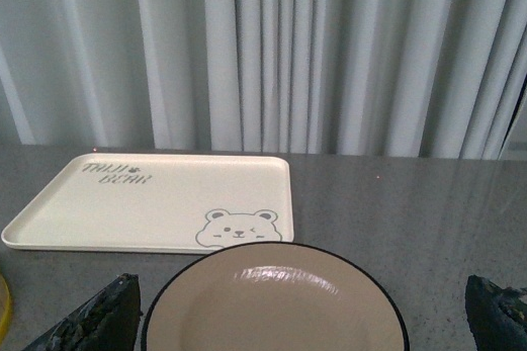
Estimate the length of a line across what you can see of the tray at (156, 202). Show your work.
Real size ~ 37.8 cm
Edges: (32, 201), (290, 205)
Apparent size = sqrt((290 - 32)**2 + (205 - 201)**2) = 258 px
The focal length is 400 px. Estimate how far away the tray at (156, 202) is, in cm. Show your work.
Distance = focal length * real size / apparent size = 400 * 37.8 / 258 = 58.6 cm
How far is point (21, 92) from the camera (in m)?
0.717
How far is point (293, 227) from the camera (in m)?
0.550
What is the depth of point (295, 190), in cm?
64.1
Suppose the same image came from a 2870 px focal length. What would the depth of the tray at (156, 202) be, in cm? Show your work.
Distance = focal length * real size / apparent size = 2870 * 37.8 / 258 = 420.5 cm
